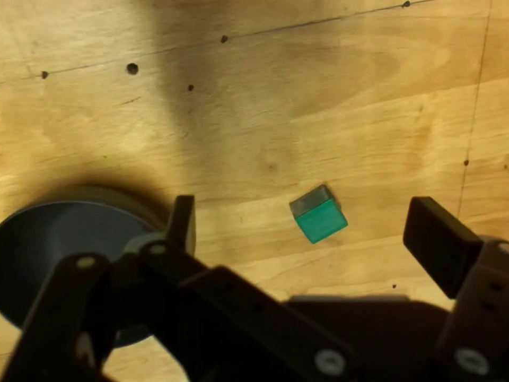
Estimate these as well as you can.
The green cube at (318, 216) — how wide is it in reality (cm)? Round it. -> The green cube at (318, 216): about 4 centimetres.
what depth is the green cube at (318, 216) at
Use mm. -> Somewhere near 366 millimetres.
